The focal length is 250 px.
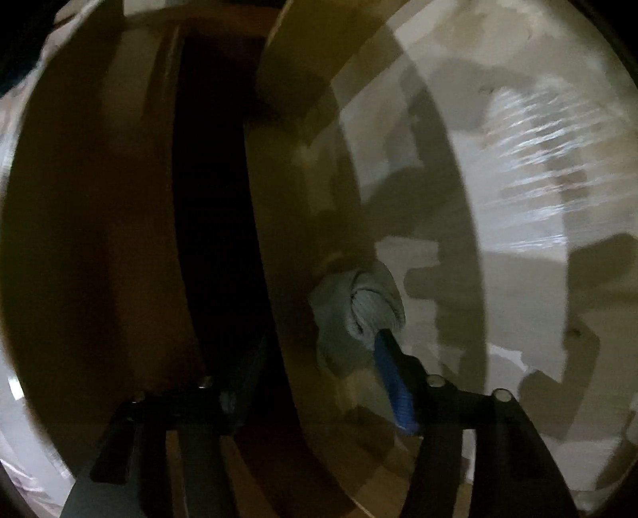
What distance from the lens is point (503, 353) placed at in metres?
0.084

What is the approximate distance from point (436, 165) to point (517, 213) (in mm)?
46

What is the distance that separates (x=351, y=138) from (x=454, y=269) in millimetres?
111

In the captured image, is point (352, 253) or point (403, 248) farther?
point (352, 253)

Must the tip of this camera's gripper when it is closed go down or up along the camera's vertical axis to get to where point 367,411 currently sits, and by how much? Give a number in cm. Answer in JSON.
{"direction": "down", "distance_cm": 9.1}

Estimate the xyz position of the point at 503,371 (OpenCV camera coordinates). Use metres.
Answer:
(0.086, 0.047, 0.083)

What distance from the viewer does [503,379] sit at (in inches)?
3.27

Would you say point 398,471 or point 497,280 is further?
point 398,471

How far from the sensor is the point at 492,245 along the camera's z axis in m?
0.085

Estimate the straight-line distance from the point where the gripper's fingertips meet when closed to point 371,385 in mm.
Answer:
87

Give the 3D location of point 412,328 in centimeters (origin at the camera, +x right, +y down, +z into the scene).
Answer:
(5.5, 3.4, 13.5)

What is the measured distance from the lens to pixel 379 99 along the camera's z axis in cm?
11.9

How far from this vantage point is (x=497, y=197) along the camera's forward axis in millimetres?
79

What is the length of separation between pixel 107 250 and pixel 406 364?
13.8cm

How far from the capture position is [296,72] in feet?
0.509

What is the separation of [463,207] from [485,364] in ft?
0.249

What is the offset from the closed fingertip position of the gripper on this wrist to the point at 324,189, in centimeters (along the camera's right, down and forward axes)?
(0.5, -10.1, 6.3)

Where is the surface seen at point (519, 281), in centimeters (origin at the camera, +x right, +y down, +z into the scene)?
(8.1, 0.4, 7.5)

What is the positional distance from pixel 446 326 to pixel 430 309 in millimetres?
13

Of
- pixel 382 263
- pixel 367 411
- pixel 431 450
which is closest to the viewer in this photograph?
pixel 431 450

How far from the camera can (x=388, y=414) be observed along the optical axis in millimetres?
166

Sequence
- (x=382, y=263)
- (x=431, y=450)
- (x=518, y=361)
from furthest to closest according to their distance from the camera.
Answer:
(x=382, y=263) → (x=518, y=361) → (x=431, y=450)

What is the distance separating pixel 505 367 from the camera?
8.2 cm

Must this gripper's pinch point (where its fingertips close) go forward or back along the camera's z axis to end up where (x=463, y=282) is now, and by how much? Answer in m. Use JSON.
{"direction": "back", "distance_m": 0.029}

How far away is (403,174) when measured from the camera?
121 millimetres

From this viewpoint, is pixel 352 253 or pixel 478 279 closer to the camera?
pixel 478 279

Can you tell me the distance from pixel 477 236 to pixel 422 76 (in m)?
0.088
